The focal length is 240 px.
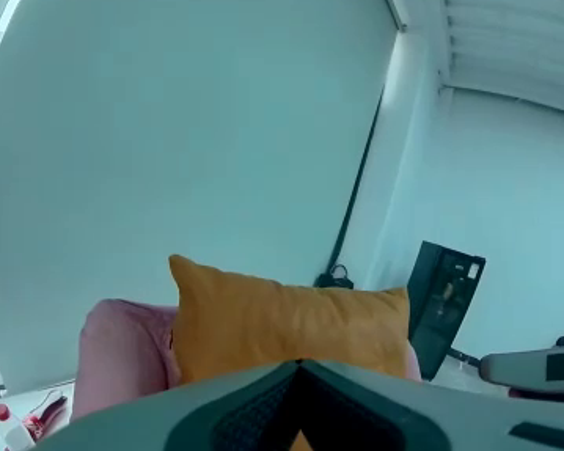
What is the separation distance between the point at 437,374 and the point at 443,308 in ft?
2.185

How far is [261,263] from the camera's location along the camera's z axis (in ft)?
3.426

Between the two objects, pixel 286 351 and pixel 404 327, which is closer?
pixel 286 351

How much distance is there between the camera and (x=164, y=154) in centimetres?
58.0

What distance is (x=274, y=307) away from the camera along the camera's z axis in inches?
10.17

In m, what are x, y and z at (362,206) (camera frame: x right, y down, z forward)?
(0.550, -0.136, 1.579)

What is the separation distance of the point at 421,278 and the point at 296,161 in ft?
4.397

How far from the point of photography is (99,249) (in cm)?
50.6

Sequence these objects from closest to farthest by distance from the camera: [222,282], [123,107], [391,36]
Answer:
[222,282]
[123,107]
[391,36]

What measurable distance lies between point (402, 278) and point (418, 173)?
1.066 meters

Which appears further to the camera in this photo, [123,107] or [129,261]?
[129,261]

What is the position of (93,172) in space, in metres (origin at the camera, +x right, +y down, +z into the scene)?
(-0.424, -0.128, 0.455)

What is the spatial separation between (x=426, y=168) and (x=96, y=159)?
2.548 metres

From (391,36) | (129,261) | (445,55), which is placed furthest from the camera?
(445,55)

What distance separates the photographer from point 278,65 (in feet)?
2.550

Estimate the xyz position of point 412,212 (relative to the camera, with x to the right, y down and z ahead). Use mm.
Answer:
(1314, -146, 2205)

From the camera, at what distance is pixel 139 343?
0.305 m

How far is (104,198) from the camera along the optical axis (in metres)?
0.490

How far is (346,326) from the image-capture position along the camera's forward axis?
270mm

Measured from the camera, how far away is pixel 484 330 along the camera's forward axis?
1.689 metres

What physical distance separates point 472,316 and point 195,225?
2.502 meters

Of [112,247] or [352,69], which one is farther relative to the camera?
[352,69]

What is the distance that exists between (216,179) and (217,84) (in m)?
0.287
